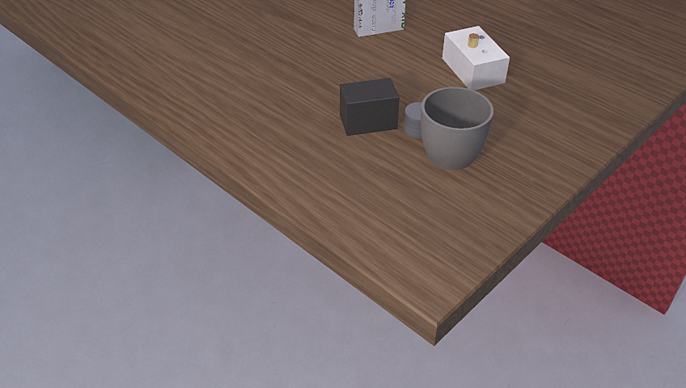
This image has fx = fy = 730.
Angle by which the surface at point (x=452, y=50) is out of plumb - 0 degrees
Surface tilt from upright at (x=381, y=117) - 0 degrees
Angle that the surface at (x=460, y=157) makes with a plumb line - 12 degrees
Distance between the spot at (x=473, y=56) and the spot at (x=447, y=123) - 0.11 meters
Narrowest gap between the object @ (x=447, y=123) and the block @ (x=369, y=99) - 0.03 meters
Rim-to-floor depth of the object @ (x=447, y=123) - 0.06 meters
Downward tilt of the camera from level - 44 degrees
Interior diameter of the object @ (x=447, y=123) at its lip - 0.06 meters
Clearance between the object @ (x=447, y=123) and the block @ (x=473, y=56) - 0.08 meters
